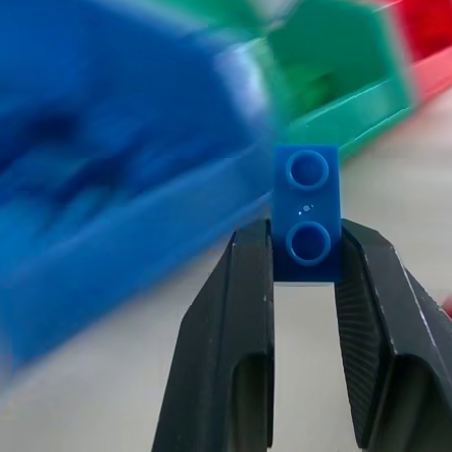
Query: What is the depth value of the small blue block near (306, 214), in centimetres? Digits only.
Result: 9.1
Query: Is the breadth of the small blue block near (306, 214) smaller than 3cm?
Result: Yes.
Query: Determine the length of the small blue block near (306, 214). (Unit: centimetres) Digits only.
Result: 3.2
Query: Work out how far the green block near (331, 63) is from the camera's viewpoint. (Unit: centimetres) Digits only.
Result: 26.9
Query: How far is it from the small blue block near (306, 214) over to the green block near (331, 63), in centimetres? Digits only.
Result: 20.6
